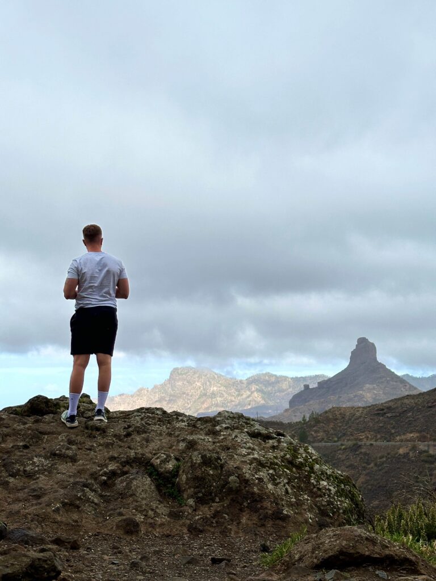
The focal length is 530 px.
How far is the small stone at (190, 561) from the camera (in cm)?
453.1
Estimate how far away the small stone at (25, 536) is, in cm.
419.9
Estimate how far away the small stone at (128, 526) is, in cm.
513.3
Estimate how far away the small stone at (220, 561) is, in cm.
462.1
